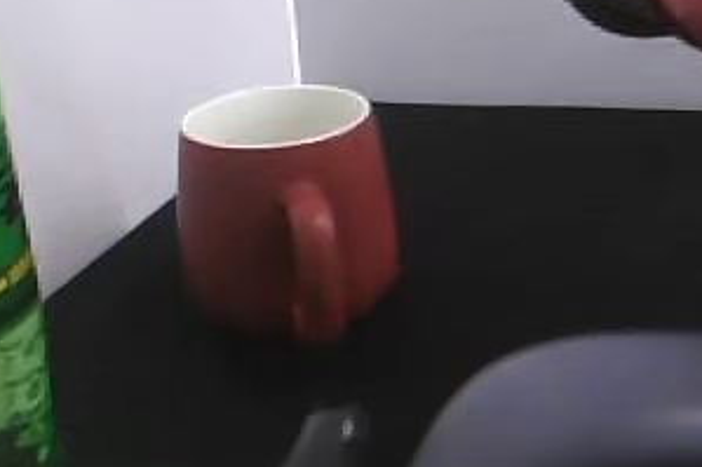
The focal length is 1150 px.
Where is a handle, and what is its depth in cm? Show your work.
Location: (320, 310)
Edge pixels: (309, 181), (322, 342)
Size in pixels = √((322 − 309)² + (342 − 181)²) = 162 px
Actual size ≈ 6.0 cm
Distance from the camera = focal length × actual size / size in pixels = 1150 × 6.0 / 162 = 42.6 cm
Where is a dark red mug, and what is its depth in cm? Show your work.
Location: (285, 186)
Edge pixels: (178, 221), (394, 208)
Size in pixels = √((394 − 178)² + (221 − 208)²) = 216 px
Actual size ≈ 8.6 cm
Distance from the camera = focal length × actual size / size in pixels = 1150 × 8.6 / 216 = 45.8 cm
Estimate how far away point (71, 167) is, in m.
0.519
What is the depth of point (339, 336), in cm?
43.3
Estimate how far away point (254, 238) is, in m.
0.432
